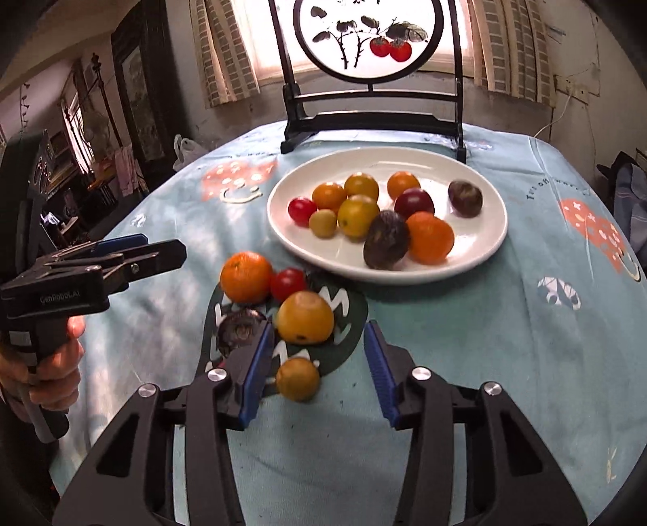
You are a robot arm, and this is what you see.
(1) What's the straight distance from pixel (391, 64) over to pixel (188, 158), in inches? Just the number.
Solution: 42.4
(2) What's the straight distance from pixel (169, 328) over to pixel (127, 228), in inches? Just the number.
Solution: 11.9
(3) What's the straight distance from pixel (395, 414) over to pixel (225, 73), in inches? Just the number.
Solution: 53.9
(4) In terms of distance to the camera, which is greater: pixel (391, 64) or pixel (395, 414)?
Solution: pixel (391, 64)
(5) What's the front-to-back distance from pixel (169, 328) to pixel (225, 73), relative to the camera, in inches? Just the number.
Solution: 27.1
(6) Check whether pixel (153, 117) lies at a greater depth than pixel (127, 228).
Solution: yes
(7) Tell me the distance from the viewpoint to pixel (188, 158). I need it in inches. Just the number.
Solution: 41.0
